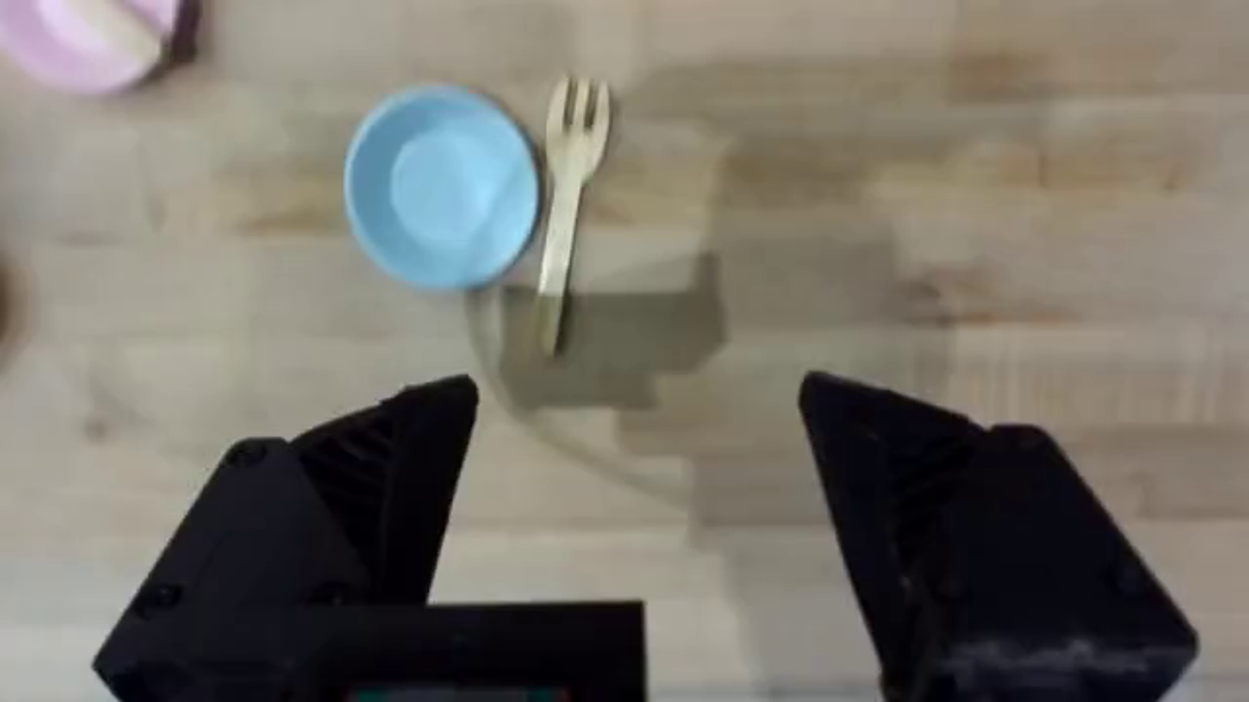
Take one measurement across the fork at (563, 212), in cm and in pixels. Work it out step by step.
True size ≈ 11.3 cm
Edges: (541, 350), (586, 81)
Apparent size = sqrt((586 - 541)^2 + (350 - 81)^2) = 273 px
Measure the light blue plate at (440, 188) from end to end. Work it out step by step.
True size ≈ 8.0 cm
Edges: (442, 88), (442, 287)
Apparent size = 287 - 88 = 199 px
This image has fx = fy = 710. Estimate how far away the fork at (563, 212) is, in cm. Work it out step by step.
Distance = focal length * true size / apparent size = 710 * 11.3 / 273 = 29.4 cm
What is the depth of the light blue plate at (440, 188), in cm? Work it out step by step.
Distance = focal length * true size / apparent size = 710 * 8.0 / 199 = 28.5 cm
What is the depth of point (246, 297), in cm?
30.9
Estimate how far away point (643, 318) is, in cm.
30.8
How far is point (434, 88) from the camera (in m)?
0.284
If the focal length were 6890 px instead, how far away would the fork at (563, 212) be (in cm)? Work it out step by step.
Distance = focal length * true size / apparent size = 6890 * 11.3 / 273 = 285.2 cm
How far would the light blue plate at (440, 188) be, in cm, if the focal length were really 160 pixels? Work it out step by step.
Distance = focal length * true size / apparent size = 160 * 8.0 / 199 = 6.4 cm
